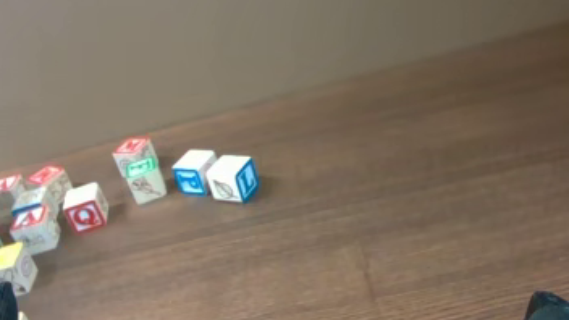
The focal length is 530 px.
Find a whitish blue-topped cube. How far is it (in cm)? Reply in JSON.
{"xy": [189, 168], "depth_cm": 47.3}
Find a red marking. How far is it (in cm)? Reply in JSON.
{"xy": [50, 172], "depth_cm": 53.3}
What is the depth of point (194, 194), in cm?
48.5
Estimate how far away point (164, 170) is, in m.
0.54
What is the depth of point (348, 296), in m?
0.33
